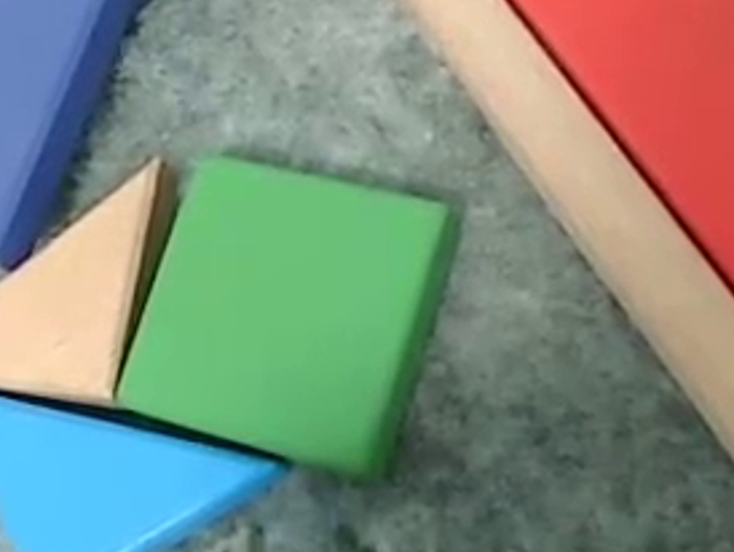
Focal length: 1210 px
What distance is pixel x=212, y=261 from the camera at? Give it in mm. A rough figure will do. 155 mm
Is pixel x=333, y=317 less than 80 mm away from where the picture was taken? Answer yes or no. no
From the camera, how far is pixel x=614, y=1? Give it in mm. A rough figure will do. 155 mm
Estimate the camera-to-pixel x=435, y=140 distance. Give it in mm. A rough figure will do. 162 mm
